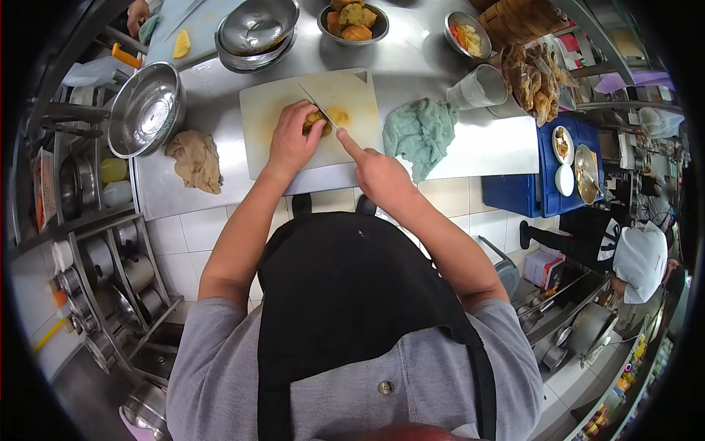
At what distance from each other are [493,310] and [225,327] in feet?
1.149

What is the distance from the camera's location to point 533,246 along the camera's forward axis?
1651mm

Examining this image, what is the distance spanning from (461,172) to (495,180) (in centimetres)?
91.6

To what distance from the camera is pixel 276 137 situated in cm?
38.1

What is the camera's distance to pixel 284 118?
0.364m

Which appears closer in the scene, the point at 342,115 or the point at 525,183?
the point at 342,115

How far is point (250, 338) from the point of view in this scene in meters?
0.170

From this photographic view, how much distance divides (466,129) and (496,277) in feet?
1.509

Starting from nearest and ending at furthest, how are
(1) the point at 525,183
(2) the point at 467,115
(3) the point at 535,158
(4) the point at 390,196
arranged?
1. (4) the point at 390,196
2. (2) the point at 467,115
3. (3) the point at 535,158
4. (1) the point at 525,183

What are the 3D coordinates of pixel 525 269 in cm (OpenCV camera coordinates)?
(165.7, 50.3, 166.0)

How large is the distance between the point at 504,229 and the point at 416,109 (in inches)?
61.69

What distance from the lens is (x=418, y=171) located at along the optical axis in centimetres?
48.3

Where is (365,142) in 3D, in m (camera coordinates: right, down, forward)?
(0.026, -0.152, 0.442)

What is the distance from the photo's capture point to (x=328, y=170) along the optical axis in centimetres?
47.0

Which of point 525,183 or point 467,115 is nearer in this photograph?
point 467,115

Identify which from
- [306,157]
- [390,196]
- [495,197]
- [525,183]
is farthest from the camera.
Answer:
[495,197]

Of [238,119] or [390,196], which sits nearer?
[390,196]

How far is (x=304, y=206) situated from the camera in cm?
124.1

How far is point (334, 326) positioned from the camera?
192mm

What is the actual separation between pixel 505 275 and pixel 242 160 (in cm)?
142.8

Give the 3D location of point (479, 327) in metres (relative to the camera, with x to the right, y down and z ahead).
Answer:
(0.166, 0.144, 0.237)

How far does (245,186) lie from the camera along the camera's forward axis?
445 millimetres

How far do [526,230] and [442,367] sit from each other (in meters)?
1.937
